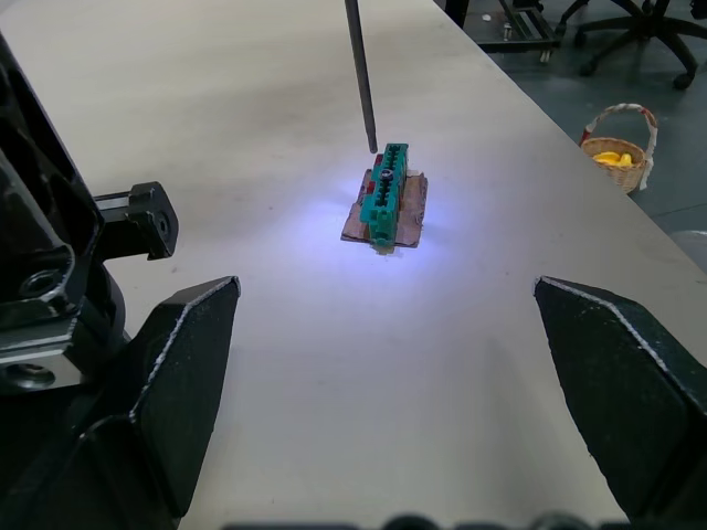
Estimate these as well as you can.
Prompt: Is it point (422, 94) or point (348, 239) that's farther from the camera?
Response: Point (422, 94)

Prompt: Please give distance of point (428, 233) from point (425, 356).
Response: 5.2 cm

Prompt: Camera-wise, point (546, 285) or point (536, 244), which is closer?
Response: Point (546, 285)

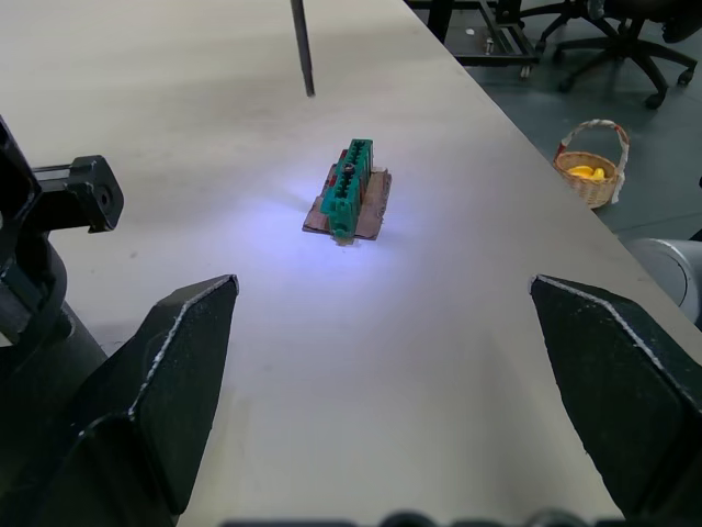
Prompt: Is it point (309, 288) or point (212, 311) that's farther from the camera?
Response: Point (309, 288)

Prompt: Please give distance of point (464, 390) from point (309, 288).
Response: 5.7 cm

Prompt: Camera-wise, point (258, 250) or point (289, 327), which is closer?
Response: Point (289, 327)

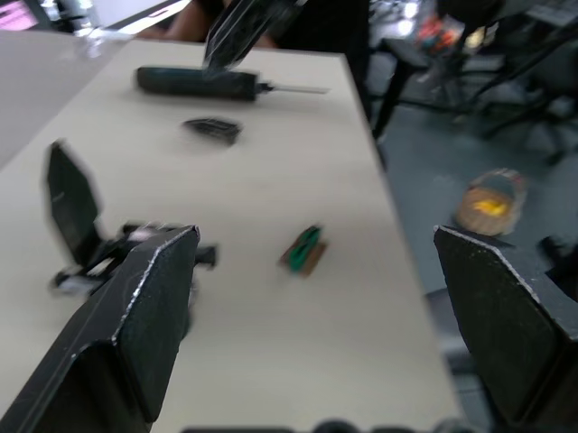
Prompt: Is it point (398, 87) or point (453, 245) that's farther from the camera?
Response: Point (398, 87)

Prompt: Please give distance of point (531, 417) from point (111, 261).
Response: 19.3 cm

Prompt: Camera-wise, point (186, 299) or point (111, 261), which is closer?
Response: Point (186, 299)

